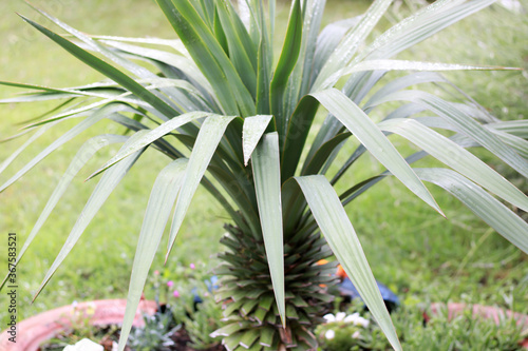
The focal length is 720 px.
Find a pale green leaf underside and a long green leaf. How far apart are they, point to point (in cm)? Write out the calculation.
Pale green leaf underside: pixel (270, 212), depth: about 128.4 cm
Long green leaf: pixel (400, 66), depth: about 132.9 cm
Gap across the image: about 36.0 cm
Depth gap = 132.9 - 128.4 = 4.5 cm
Total distance = sqrt(gap across the image^2 + depth gap^2) = sqrt(36.0^2 + 4.5^2) = 36.3 cm
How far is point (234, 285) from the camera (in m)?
1.684
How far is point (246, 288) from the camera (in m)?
1.664
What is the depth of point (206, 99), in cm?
161.9
